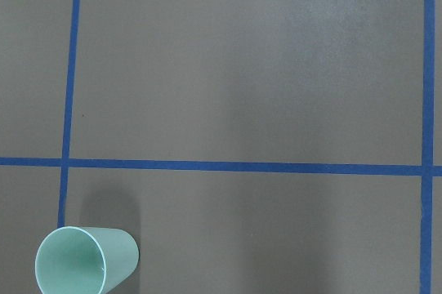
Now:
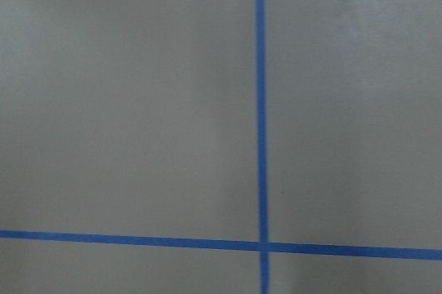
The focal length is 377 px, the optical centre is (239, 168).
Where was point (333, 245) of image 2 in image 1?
[118, 160]
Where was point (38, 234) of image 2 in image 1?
out of view
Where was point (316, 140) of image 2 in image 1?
[111, 70]
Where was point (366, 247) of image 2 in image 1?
[143, 161]
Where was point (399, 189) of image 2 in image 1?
[171, 111]
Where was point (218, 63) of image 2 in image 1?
[40, 5]
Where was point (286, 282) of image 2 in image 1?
[79, 193]
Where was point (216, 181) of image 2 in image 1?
[31, 106]
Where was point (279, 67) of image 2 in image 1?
[87, 8]
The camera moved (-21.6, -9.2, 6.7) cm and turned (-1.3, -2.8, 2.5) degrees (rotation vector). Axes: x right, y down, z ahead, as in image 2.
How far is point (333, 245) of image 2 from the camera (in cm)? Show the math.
Same point in image 1: (118, 160)
Lens distortion: small
Corrected for the turn = (118, 160) rotated by (1.3, 2.8, -2.5) degrees = (138, 156)
Disparity in x = 138 − 333 = -195 px
Pixels from centre = 138 − 239 = -101 px
Depth = (focal length × move right − pixels from centre × move ahead) ÷ disparity = (377 × (-21.6) − (-101) × 6.7) ÷ (-195) = (-8143.2 − (-676.7)) ÷ (-195) = -7466.5 ÷ (-195) = 38.3 cm
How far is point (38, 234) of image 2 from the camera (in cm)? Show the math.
Same point in image 1: out of view, so can't triangulate
Depth by eye ≈ 47.6 cm
